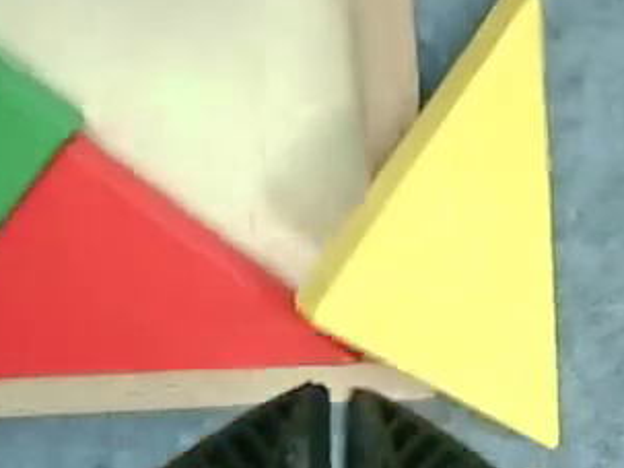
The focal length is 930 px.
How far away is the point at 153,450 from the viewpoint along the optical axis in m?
0.208

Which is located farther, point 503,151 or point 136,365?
point 136,365

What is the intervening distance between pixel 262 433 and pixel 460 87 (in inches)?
2.95

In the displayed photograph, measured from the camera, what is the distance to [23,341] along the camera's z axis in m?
0.188

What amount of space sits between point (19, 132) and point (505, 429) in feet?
0.373

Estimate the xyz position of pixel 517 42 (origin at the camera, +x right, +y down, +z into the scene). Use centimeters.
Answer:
(3.5, -3.3, 15.8)

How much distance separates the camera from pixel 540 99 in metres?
0.163

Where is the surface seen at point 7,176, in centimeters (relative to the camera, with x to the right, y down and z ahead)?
(-5.5, -1.0, 17.4)

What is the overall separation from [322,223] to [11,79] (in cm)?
6.1

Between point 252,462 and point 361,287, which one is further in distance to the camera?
point 361,287

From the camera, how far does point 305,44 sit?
6.61 inches

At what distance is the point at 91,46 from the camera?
0.172 metres

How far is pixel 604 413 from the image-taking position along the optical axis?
19.1 cm

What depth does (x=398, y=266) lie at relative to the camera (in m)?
0.167

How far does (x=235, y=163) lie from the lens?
0.583ft

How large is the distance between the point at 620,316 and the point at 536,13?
0.064 m

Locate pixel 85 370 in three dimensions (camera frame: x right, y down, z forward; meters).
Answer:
(-0.045, 0.027, 0.189)

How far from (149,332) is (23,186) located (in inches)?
1.42

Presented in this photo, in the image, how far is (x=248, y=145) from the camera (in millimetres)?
176

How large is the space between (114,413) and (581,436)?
0.101 metres

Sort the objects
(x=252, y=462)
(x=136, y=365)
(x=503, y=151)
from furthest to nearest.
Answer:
(x=136, y=365), (x=503, y=151), (x=252, y=462)

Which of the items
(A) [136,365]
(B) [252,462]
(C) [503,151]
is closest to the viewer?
(B) [252,462]
